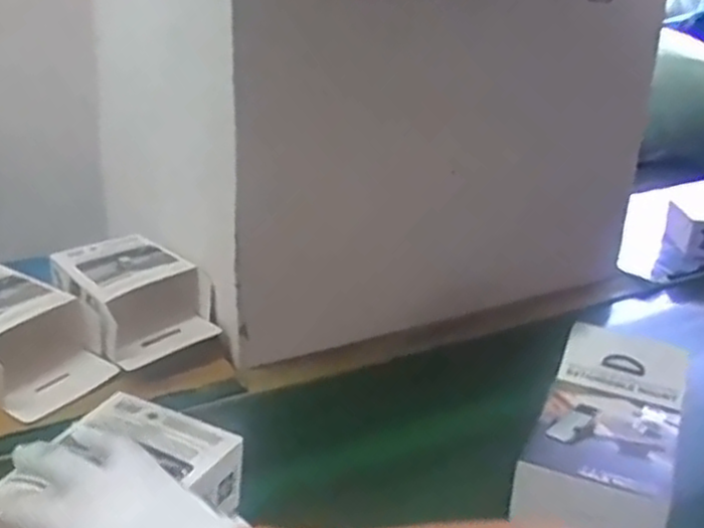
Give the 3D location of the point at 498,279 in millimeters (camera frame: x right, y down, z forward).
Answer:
(256, 26, 1330)

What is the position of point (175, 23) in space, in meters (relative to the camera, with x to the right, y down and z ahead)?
(-0.204, -0.278, 0.873)

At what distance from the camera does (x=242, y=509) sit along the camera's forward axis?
2.488ft

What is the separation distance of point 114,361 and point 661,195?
1.47 m

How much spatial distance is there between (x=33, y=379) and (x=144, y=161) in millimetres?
338

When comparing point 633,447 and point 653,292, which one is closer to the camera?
point 633,447

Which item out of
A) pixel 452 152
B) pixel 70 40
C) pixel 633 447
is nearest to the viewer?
pixel 633 447

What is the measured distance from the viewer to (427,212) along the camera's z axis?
1277 mm

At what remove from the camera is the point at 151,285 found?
99.1 centimetres

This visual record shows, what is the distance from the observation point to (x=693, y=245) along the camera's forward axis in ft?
4.62

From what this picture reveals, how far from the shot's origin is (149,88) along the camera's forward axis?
38.55 inches

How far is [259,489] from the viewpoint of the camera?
0.77 metres

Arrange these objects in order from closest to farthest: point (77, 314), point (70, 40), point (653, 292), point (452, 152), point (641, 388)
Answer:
point (641, 388) < point (77, 314) < point (452, 152) < point (653, 292) < point (70, 40)

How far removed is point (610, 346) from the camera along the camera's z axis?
0.89 metres

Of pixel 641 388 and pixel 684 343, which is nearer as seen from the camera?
pixel 641 388

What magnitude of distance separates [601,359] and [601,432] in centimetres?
12.3

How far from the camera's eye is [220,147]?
3.012ft

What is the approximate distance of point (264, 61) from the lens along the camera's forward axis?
945 millimetres

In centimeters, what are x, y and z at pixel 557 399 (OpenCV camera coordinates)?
(22.4, 14.8, 82.8)

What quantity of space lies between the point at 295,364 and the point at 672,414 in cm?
45.8

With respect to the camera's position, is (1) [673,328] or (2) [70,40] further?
(2) [70,40]

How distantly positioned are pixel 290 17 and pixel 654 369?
0.58 metres

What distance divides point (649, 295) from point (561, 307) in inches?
6.53
